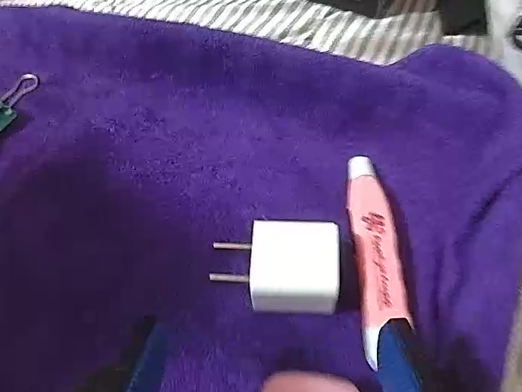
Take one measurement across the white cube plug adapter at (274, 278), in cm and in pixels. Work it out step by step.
Real size ≈ 3.2 cm
Edges: (273, 312), (276, 220)
Apparent size = √((276 - 273)² + (312 - 220)²) = 92 px
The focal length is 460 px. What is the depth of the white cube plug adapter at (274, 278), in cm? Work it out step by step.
Distance = focal length · real size / apparent size = 460 · 3.2 / 92 = 16.0 cm
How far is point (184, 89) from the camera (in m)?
0.222
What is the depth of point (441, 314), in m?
0.161
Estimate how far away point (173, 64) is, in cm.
21.8
